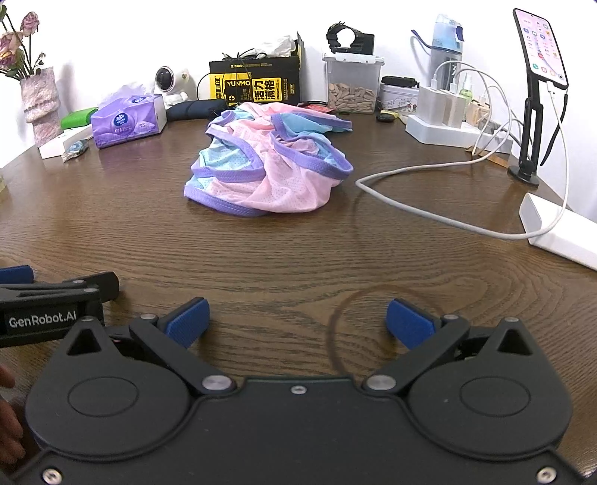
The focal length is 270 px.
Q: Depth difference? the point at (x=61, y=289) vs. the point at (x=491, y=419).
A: The point at (x=61, y=289) sits 0.058 metres further back.
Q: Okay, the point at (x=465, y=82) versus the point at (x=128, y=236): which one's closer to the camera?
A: I'd say the point at (x=128, y=236).
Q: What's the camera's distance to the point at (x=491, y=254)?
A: I'd say 0.187 metres.
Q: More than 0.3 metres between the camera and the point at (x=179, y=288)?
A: No
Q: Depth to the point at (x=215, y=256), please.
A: The point at (x=215, y=256) sits about 0.190 metres away.
